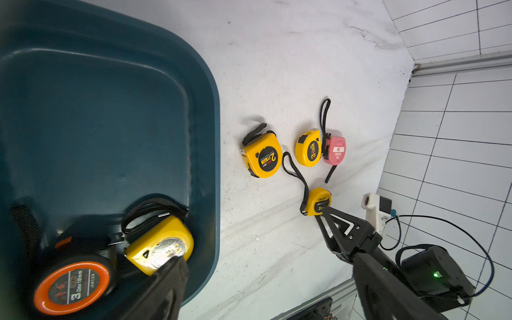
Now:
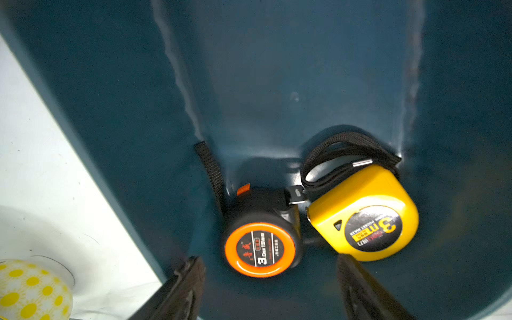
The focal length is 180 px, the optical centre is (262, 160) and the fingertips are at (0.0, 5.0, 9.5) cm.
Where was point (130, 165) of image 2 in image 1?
out of view
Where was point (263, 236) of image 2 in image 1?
[81, 273]
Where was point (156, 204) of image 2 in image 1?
out of view
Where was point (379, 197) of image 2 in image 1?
[172, 232]
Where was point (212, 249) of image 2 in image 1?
[15, 302]
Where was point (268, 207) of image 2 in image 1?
[88, 250]
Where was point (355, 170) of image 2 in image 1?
[160, 219]
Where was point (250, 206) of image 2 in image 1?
[69, 252]
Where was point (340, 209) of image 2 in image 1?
[148, 243]
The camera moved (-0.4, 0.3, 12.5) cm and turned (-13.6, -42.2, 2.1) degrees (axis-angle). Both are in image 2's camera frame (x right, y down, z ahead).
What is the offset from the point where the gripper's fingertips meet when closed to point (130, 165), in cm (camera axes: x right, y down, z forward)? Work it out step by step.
In image 1: out of view, so can't triangulate
Depth by eye ≈ 7.6 cm
Right of the camera = (x - centre x) × depth / focal length = (130 - 262) × 7.6 / 180 = -5.6 cm
Down from the camera = (y - centre y) × depth / focal length = (165 - 160) × 7.6 / 180 = 0.2 cm
Offset = (right, down, depth) - fingertips = (-5.6, 0.2, 7.6) - (0.0, 5.0, 9.5) = (-5.6, -4.8, -1.9) cm
If I closed now, would that point be between the fingertips? no
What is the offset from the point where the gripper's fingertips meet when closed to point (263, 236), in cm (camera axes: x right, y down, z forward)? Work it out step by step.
In image 1: (81, 273)
Lens distortion: small, but non-square pixels can throw off triangulation
Depth by eye ≈ 11.2 cm
Right of the camera ≈ 0.0 cm
Down from the camera ≈ 4.4 cm
Offset = (right, down, depth) - fingertips = (0.0, 4.4, 11.2) - (0.0, 5.0, 9.5) = (0.0, -0.6, 1.7) cm
If I closed now, would that point be between the fingertips? no
